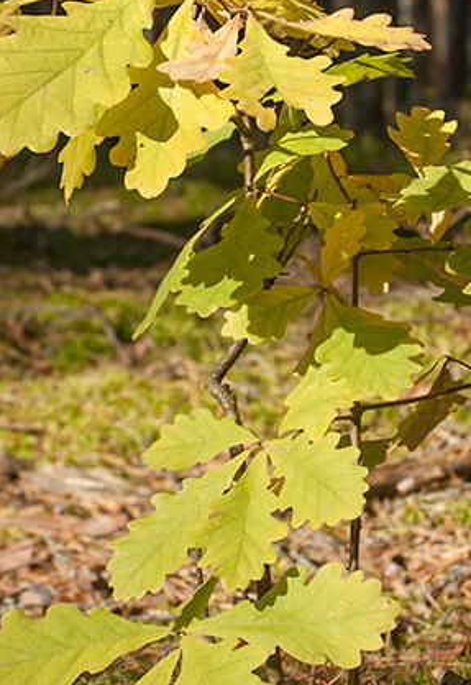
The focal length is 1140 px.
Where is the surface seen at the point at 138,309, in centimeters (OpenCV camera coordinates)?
(-35, -12, 421)

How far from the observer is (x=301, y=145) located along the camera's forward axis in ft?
4.28

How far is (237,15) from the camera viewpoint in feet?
4.21

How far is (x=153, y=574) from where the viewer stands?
1.31m

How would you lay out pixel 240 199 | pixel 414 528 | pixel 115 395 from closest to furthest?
pixel 240 199
pixel 414 528
pixel 115 395

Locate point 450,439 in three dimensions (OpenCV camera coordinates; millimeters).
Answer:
(571, 255, 3038)

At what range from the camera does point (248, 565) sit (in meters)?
1.27

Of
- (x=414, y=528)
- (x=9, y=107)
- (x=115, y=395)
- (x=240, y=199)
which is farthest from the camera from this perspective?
(x=115, y=395)

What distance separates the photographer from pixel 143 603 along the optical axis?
2.35 m

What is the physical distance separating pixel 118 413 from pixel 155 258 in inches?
77.2

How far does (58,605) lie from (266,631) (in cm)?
27

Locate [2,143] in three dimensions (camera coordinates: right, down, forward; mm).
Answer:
(-245, -209, 1201)

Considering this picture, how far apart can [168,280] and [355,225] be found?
24 cm

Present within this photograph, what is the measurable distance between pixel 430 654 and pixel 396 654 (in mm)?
60

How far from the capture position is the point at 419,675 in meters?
1.90

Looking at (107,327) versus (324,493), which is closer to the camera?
(324,493)

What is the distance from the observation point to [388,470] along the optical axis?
9.24 feet

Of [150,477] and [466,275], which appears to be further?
[150,477]

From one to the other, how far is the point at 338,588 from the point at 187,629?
18cm

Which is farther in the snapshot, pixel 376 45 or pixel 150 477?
pixel 150 477

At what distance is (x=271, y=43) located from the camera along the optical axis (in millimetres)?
1218

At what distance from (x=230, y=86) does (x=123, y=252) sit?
4241 mm

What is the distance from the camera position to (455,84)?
15914 mm
